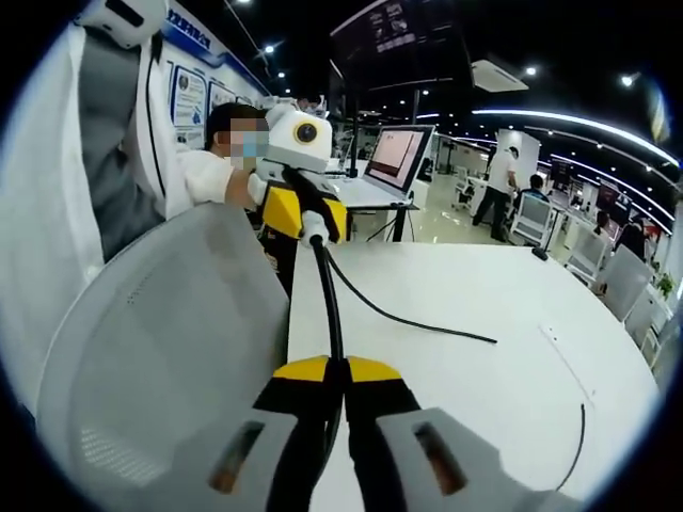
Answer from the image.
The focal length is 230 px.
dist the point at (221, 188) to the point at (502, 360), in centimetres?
~55.1cm

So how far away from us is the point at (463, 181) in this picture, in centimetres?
~386.0cm

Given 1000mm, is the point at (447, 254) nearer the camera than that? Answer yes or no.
yes

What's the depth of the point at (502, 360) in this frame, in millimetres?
~308mm

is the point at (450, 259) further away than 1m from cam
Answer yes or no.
no

